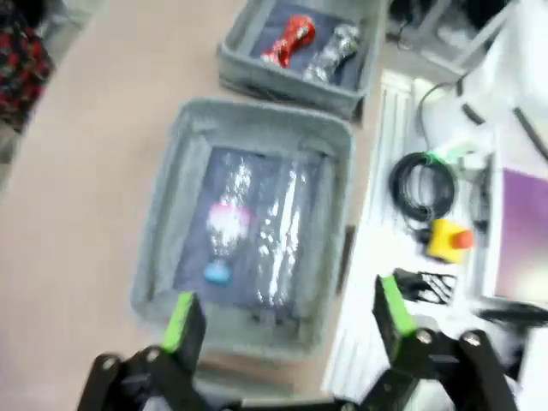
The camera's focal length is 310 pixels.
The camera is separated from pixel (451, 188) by 61 centimetres.
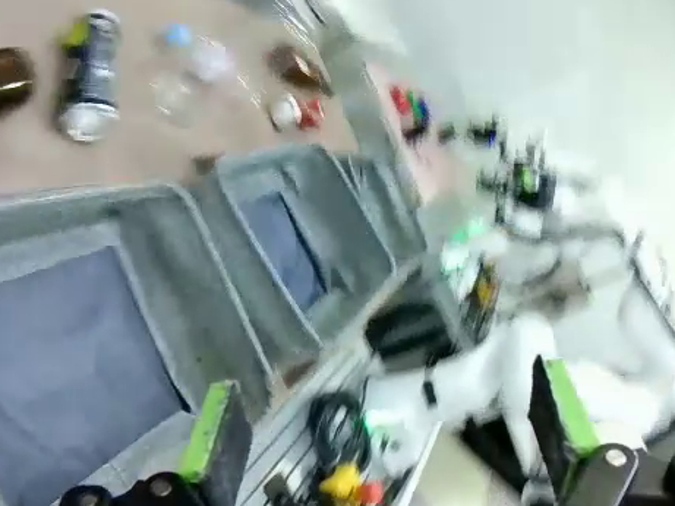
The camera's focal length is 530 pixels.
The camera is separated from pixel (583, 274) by 267 centimetres.
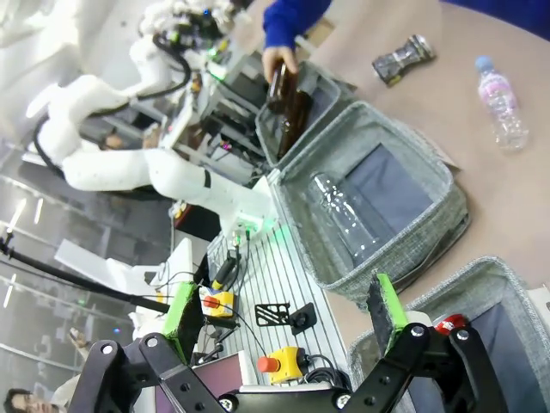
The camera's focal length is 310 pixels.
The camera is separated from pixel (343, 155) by 58 centimetres.
